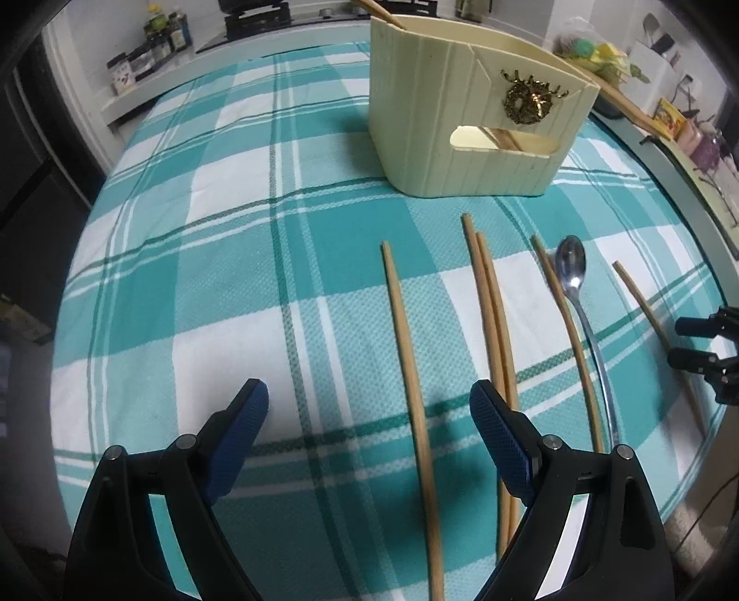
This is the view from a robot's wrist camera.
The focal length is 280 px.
1. What's the camera's distance to the teal plaid cloth near (230, 259)?
approx. 178 mm
2. The point at (184, 186) — depth?
approx. 216 mm
3. What distance is the point at (585, 159) from the camera at?
approx. 257 mm
4. Report the depth value at the cream holder near (461, 119).
approx. 140 mm
5. Can you tell me whether the metal spoon near (572, 266) or the point at (155, 440) is closer to the camera?
the point at (155, 440)
6. Which is further into the scene, the point at (493, 422) or the point at (458, 397)?
the point at (458, 397)
